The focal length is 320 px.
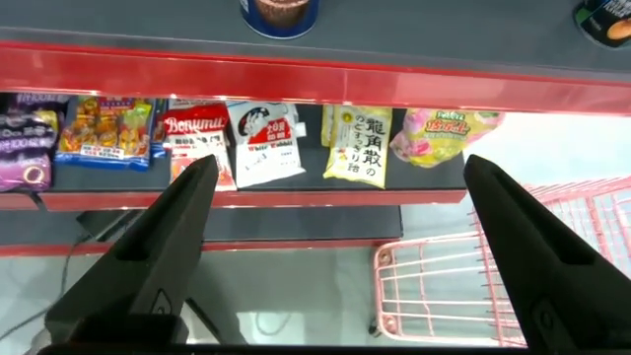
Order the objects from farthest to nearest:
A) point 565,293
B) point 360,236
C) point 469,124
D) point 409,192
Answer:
point 360,236
point 409,192
point 469,124
point 565,293

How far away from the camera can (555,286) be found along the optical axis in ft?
0.25

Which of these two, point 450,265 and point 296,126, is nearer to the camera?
point 296,126

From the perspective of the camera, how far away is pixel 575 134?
1.47 meters

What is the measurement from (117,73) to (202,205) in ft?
0.71

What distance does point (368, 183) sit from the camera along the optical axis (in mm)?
692

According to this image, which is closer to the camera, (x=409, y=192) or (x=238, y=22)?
(x=238, y=22)

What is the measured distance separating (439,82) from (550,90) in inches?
5.12

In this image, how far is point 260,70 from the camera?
27.2cm

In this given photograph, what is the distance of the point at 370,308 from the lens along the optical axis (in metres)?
1.09

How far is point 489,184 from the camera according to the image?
0.365ft

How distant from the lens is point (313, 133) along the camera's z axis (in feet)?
2.35

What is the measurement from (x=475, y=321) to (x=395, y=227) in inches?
16.26

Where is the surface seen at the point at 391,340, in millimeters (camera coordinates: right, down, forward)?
(255, 531, 1083)

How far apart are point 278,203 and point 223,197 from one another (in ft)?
0.38

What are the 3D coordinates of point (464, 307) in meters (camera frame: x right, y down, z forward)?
(0.504, 0.425, 1.098)

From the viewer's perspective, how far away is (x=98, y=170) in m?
0.63

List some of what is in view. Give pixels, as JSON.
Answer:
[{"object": "pink wire cart", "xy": [444, 287]}]
